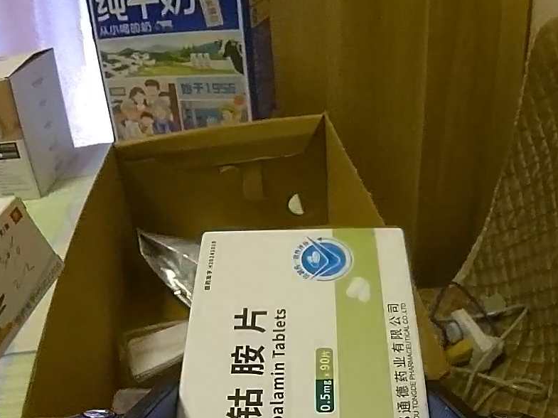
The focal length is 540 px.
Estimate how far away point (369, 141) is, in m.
0.89
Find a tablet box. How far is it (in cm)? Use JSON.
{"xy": [303, 375], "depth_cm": 13.3}
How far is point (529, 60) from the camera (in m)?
0.74
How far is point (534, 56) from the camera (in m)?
0.72
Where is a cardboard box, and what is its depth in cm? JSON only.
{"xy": [76, 283], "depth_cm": 34.4}
